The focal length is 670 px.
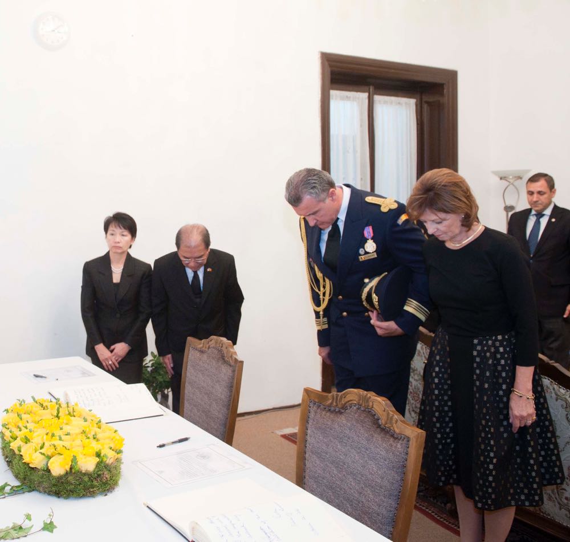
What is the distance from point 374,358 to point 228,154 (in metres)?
2.56

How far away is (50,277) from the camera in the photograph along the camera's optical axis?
428cm

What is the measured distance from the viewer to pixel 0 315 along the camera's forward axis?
13.7 ft

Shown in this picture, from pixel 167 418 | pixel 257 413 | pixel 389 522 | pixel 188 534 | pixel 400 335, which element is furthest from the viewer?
pixel 257 413

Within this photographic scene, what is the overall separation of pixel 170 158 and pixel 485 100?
10.5 ft

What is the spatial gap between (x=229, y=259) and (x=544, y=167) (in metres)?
3.32

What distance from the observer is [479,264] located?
2328 mm

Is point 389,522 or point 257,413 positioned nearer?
point 389,522

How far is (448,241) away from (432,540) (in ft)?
4.56

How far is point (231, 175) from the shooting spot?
16.1ft

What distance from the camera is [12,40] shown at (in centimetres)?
410

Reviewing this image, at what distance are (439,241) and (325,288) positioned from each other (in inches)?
24.7

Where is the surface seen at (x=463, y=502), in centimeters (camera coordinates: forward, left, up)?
(255, -67, -87)

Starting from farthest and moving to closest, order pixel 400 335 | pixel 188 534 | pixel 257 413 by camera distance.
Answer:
1. pixel 257 413
2. pixel 400 335
3. pixel 188 534

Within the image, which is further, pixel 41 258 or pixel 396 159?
pixel 396 159

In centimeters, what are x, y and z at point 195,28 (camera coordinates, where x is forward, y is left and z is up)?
(471, 62, 169)

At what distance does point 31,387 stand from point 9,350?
165 cm

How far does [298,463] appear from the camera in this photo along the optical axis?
199cm

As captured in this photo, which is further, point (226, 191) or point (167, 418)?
point (226, 191)

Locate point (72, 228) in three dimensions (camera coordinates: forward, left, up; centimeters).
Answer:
(432, 136, 27)

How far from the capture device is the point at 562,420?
2557 mm

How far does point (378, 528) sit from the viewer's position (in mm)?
1688

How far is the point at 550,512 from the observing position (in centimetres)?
273
